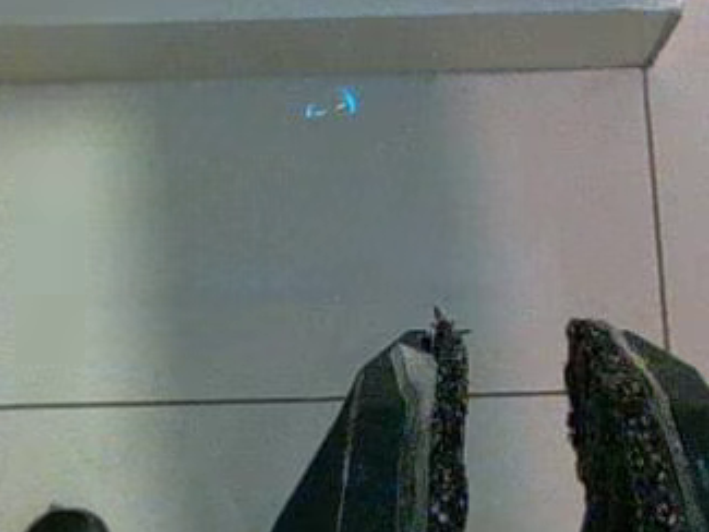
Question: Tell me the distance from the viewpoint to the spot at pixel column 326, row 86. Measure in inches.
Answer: 28.5

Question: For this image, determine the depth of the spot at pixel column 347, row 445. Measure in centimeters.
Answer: 8.5

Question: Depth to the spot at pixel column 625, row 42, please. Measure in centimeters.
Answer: 67.4

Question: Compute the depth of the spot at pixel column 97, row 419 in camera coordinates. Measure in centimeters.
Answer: 68.5

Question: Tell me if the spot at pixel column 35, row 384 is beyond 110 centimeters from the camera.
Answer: no

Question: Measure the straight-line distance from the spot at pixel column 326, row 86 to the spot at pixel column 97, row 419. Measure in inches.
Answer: 12.4

